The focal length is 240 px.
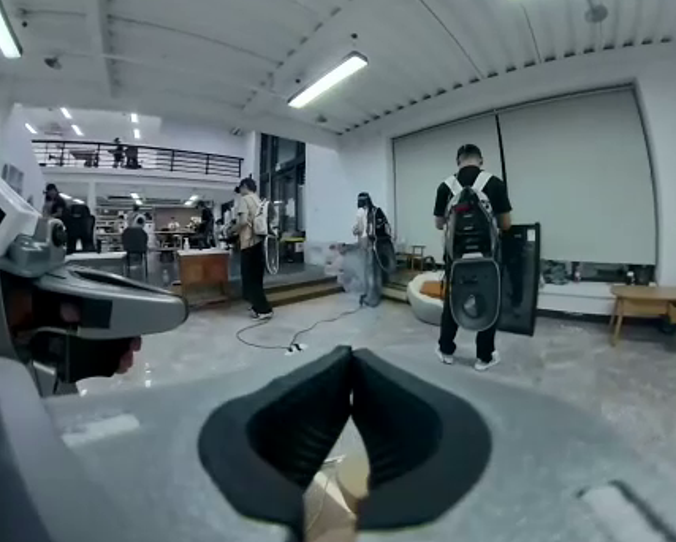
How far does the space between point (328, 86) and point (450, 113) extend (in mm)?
1888

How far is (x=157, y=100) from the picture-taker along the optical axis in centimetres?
230.7

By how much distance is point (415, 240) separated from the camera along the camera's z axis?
383.5 cm

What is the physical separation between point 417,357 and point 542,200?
2437mm

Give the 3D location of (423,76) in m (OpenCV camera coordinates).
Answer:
(1.117, -2.487, 2.329)

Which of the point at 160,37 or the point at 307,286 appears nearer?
the point at 160,37

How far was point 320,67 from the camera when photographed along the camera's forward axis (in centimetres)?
217.3

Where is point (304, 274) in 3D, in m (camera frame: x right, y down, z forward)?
(-0.635, 0.082, 4.544)

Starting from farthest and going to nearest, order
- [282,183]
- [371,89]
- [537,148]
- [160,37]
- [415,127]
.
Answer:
[282,183]
[415,127]
[371,89]
[537,148]
[160,37]

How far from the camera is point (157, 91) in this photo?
7.321 feet

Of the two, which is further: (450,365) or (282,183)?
(282,183)

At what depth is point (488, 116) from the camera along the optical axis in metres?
2.54

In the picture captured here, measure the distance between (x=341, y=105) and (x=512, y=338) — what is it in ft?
12.73

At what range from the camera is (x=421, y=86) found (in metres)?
2.56

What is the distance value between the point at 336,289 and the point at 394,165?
8.140 ft

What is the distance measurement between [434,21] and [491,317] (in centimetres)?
260.9

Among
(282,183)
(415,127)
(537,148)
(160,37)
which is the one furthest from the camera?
(282,183)

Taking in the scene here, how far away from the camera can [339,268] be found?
443.5 centimetres

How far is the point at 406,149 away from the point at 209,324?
401.2cm

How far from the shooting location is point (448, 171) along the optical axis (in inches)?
125.74

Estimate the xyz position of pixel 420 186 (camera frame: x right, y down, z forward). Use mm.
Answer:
(1372, -1379, 3607)

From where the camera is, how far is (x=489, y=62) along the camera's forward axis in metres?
1.83

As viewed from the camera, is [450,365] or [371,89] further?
[371,89]
